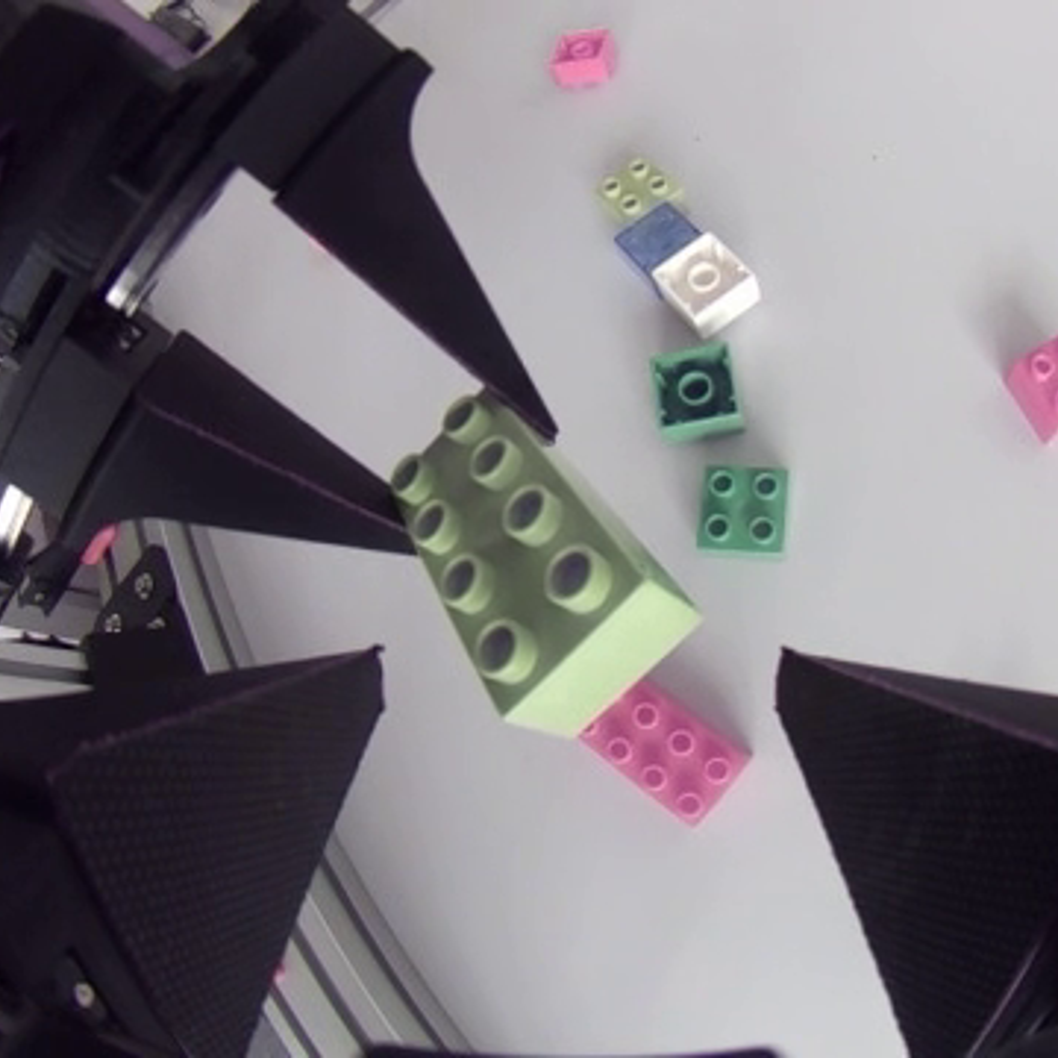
**Question:** If the small green brick seen at <747, 489> should be pushed toward the square green brick seen at <571, 612>, do the fingers go on its right or left side in the camera image?
**Answer:** right

**Question:** Approaching the small green brick seen at <747, 489> to sweep it apart from the square green brick seen at <571, 612>: come at it from the right or left, in camera terms?
**Answer:** left

**Question:** If the camera may only move in a straight line, which of the small green brick seen at <747, 489> or the square green brick seen at <571, 612> is the shorter trip to bump?
**Answer:** the square green brick

**Question:** Judging sizes from this photo as if everything were the same distance away, would you overestimate or underestimate the size of the square green brick seen at <571, 612> relative to the small green brick seen at <747, 489>?
**Answer:** overestimate

